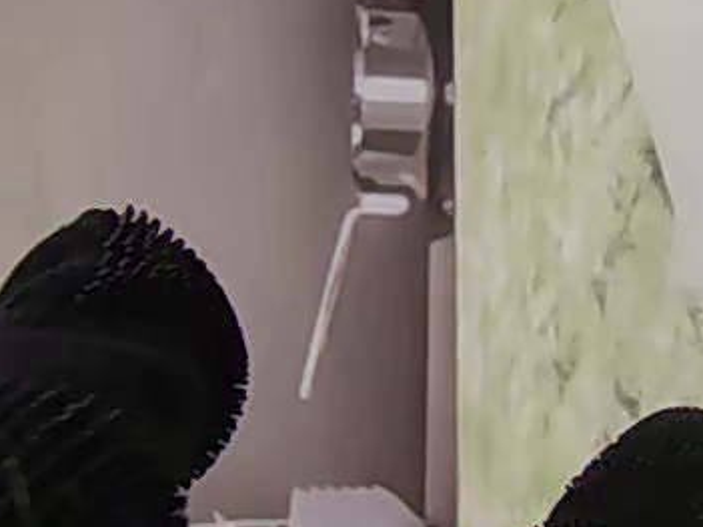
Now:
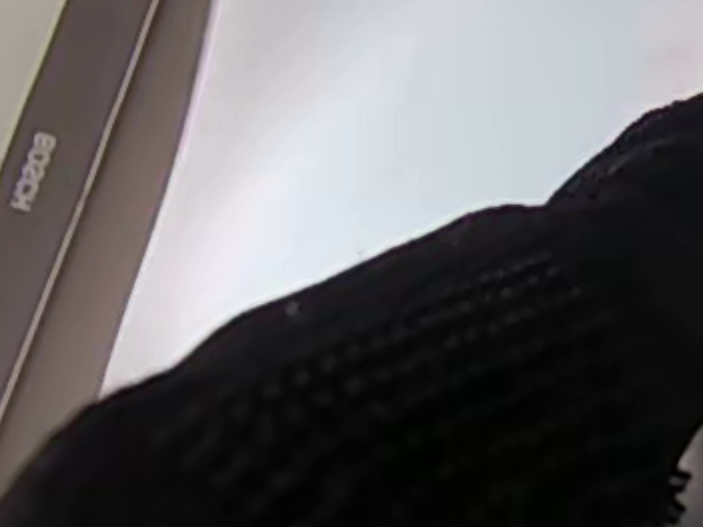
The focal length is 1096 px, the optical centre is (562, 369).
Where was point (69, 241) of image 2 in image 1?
out of view
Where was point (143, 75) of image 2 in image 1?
out of view
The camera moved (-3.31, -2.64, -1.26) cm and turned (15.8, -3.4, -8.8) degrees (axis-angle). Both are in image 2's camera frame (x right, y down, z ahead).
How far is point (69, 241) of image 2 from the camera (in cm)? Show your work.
Match in image 1: out of view, so can't triangulate
Depth by eye ≈ 61.6 cm
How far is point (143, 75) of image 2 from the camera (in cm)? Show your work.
Match in image 1: out of view, so can't triangulate
Depth by eye ≈ 64.9 cm
